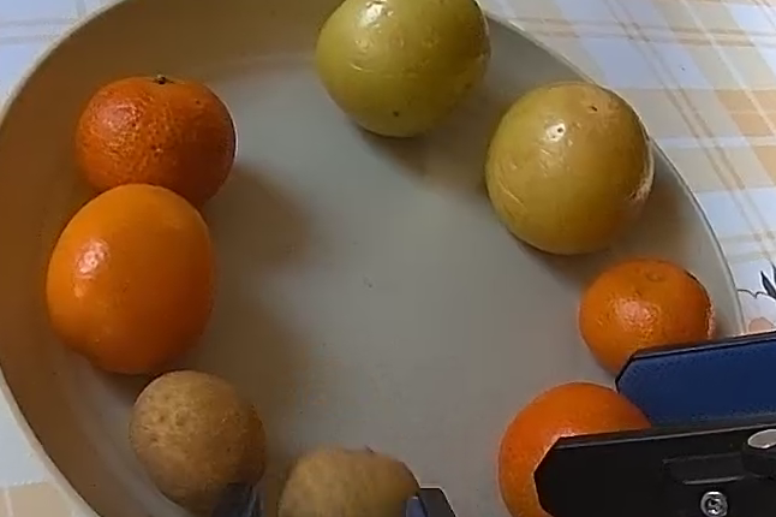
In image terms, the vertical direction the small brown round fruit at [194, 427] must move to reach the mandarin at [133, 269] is up.
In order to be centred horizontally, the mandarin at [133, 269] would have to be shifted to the right.
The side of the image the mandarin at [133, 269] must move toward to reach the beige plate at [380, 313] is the right.
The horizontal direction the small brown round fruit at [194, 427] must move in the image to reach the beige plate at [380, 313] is right.
